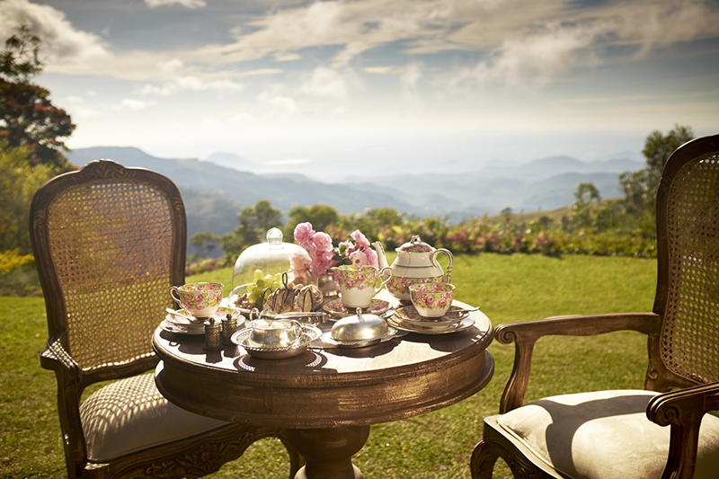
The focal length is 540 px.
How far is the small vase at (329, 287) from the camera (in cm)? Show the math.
Endpoints: (328, 275), (328, 299)
Actual size ≈ 8.3 cm
Apparent size = 299 - 275 = 24 px
Depth = focal length · actual size / apparent size = 540 · 8.3 / 24 = 186.8 cm
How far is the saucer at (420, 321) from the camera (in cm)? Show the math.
Endpoints: (394, 312), (470, 313)
Actual size ≈ 21.4 cm
Apparent size = √((470 - 394)² + (313 - 312)²) = 76 px
Depth = focal length · actual size / apparent size = 540 · 21.4 / 76 = 152.1 cm
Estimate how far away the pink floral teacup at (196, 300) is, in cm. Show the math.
Endpoints: (170, 294), (222, 294)
Actual size ≈ 14.5 cm
Apparent size = 222 - 170 = 52 px
Depth = focal length · actual size / apparent size = 540 · 14.5 / 52 = 150.6 cm
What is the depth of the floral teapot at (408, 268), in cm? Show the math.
Endpoints: (378, 263), (453, 263)
Actual size ≈ 23.9 cm
Apparent size = 453 - 378 = 75 px
Depth = focal length · actual size / apparent size = 540 · 23.9 / 75 = 172.1 cm
